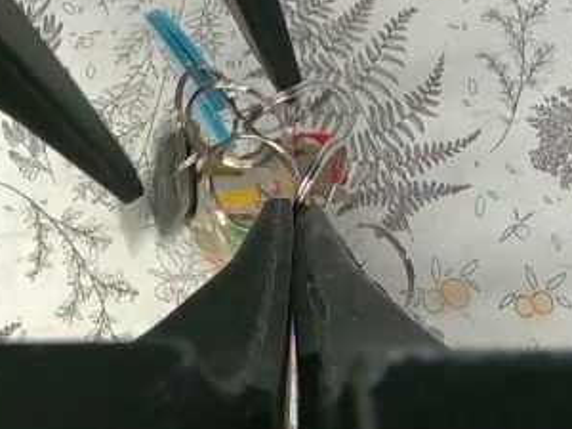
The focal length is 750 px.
### Is point [250, 302] more in the foreground than point [376, 16]?
Yes.

### Point [214, 235] — depth? In inches, please. Digits only.
12.9

### What distance is point [437, 408] from the camera at? In inches, please. Digits only.
1.3

### please estimate depth for point [81, 264]
In inches, please. Digits only.
12.9

### How far apart are point [81, 264] and point [437, 408] in real space, point to point? In inches, please. Digits only.
12.2

### Tell me the distance from the camera to point [567, 269]. In inches, please. Digits only.
12.6

